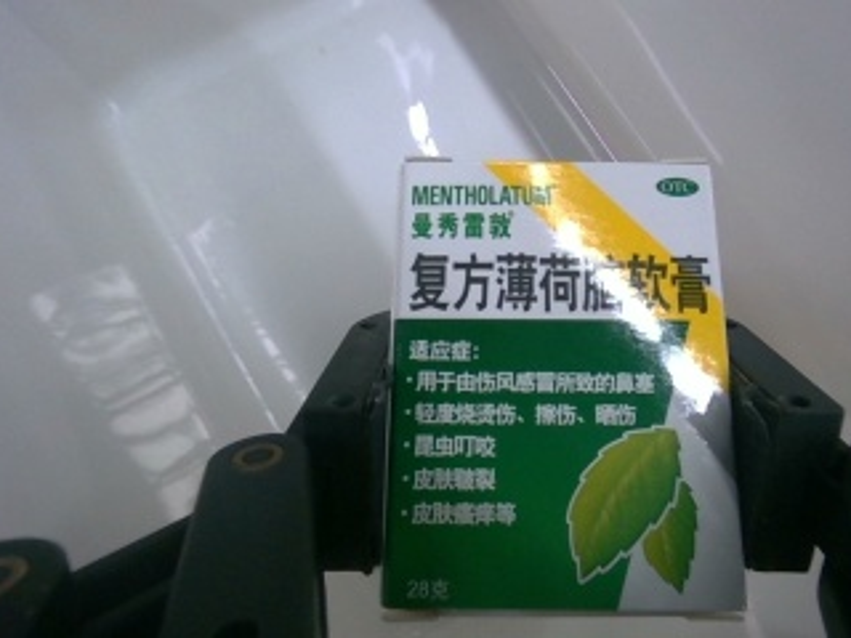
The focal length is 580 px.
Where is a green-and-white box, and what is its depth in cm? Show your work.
Pixel: (565, 400)
Opposite edges: (389, 383), (727, 387)
Size in the image = sqrt((727 - 389)^2 + (387 - 383)^2) = 338 px
Real size: about 5.3 cm
Depth = focal length * real size / size in the image = 580 * 5.3 / 338 = 9.1 cm
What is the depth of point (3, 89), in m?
0.207
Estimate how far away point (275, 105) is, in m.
0.214
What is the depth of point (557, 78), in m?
0.224
